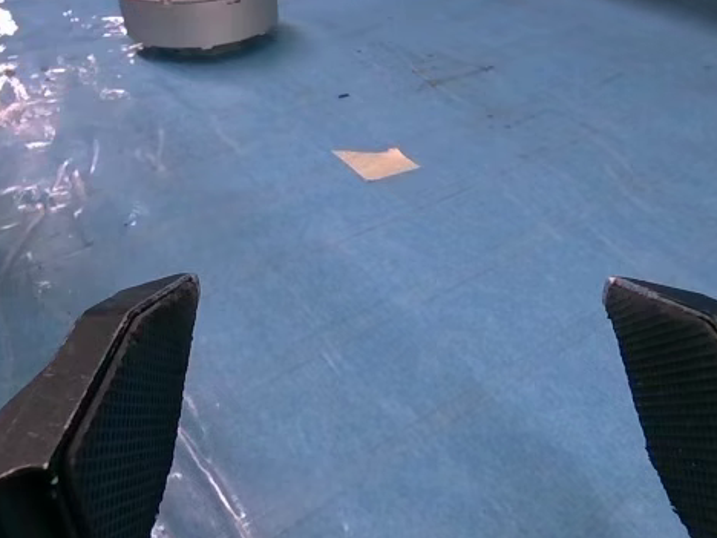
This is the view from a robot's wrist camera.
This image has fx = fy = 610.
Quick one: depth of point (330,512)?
5.6 inches

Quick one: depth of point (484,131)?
11.1 inches

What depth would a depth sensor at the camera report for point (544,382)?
6.8 inches

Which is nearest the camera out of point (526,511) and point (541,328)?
Point (526,511)

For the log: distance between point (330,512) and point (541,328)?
3.4 inches

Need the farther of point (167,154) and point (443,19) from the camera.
Point (443,19)

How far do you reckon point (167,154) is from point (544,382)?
7.1 inches

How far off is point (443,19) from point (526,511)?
13.4 inches

